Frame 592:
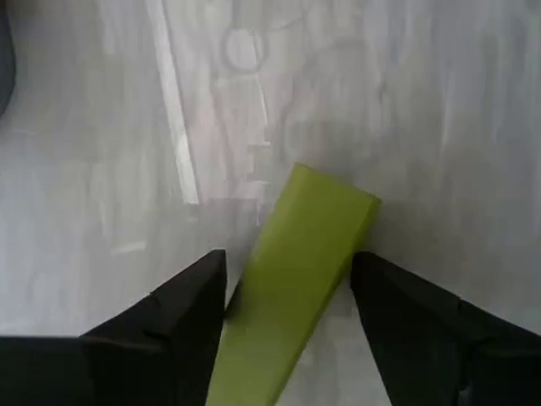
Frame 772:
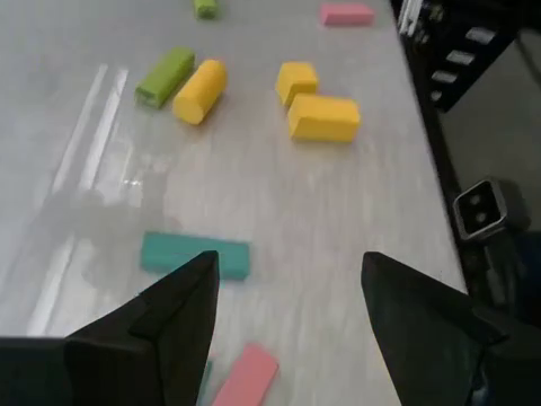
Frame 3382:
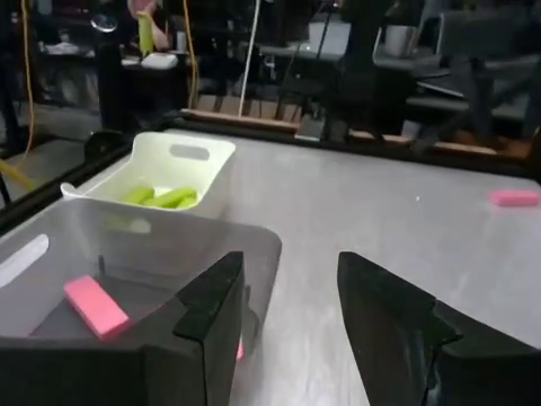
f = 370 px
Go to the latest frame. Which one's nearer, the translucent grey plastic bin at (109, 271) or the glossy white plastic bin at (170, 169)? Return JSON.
{"answer": "translucent grey plastic bin"}
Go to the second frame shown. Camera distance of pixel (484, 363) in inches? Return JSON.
{"answer_in": 2.3}
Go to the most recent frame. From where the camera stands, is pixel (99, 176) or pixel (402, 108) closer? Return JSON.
{"answer": "pixel (99, 176)"}
